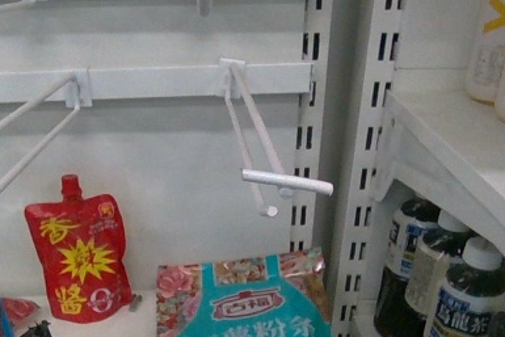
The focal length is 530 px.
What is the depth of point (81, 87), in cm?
49.4
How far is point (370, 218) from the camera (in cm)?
62.4
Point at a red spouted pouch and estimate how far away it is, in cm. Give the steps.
Location: (79, 235)
Opposite edges: (39, 259), (125, 236)
Apparent span = √((125 − 39)² + (259 − 236)²) = 89 px
True span ≈ 9.4 cm
Distance from the camera = focal length × true span / apparent span = 530 × 9.4 / 89 = 56.0 cm
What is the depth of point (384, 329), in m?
0.633
